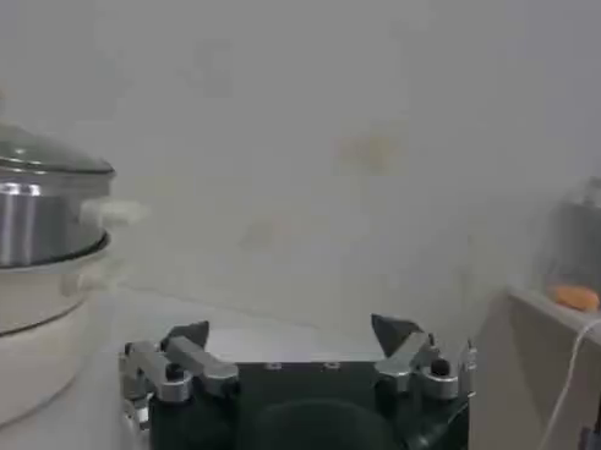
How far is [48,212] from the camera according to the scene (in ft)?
0.992

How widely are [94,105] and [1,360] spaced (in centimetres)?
48.0

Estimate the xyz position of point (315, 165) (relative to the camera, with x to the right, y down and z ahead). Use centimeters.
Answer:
(2.4, -10.1, 69.1)

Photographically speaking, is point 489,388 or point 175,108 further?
point 489,388

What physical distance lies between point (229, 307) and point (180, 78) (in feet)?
1.315

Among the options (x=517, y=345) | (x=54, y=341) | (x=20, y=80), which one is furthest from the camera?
(x=517, y=345)

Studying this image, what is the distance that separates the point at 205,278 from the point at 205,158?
0.688ft

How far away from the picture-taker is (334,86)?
2.218 feet

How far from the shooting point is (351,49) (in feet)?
2.199

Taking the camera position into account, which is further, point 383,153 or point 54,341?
point 383,153

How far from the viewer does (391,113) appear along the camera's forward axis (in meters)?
0.688

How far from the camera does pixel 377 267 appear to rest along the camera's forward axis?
721 mm

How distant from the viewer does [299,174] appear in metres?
0.691

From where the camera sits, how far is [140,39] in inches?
25.32

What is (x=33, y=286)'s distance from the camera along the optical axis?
307 mm

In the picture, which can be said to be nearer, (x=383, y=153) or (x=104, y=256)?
(x=104, y=256)

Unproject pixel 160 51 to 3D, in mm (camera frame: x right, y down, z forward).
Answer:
(-232, -287, 649)

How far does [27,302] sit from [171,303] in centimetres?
36.0

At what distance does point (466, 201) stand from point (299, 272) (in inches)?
12.52

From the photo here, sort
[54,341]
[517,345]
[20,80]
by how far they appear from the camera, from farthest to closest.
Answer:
[517,345] → [20,80] → [54,341]

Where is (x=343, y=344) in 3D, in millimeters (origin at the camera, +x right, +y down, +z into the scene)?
(72, 203, 683)

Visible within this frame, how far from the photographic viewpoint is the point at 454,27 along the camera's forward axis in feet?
2.217

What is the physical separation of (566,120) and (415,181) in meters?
0.273
